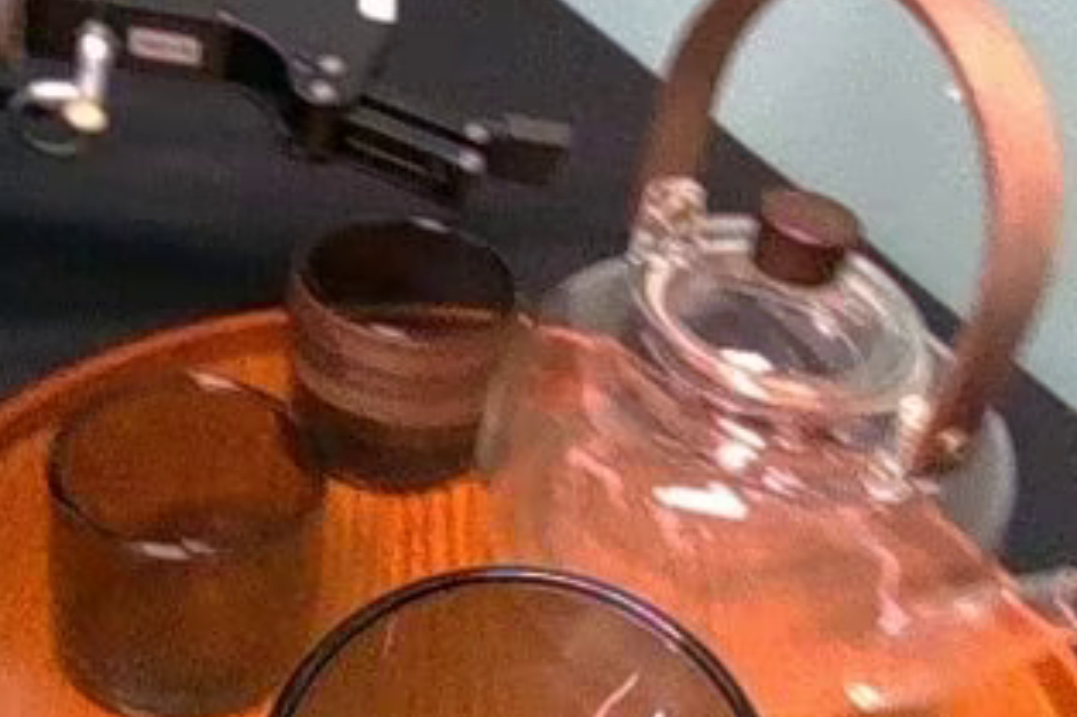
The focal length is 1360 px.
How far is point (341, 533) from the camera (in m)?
0.395
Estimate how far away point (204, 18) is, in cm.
36.1
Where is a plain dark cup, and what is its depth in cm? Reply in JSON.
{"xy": [365, 372], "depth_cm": 38.4}
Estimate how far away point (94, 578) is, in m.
0.306
